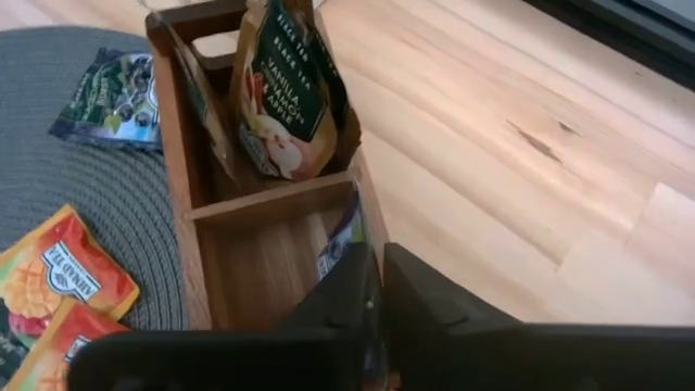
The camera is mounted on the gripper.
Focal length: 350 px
Would you say the wooden tray located at (x=252, y=235) is left or right of the gripper?
Left, that's it.
Tell me the along-axis distance from the gripper's tips to the wooden tray located at (x=252, y=235).
58 millimeters in the pointing direction.
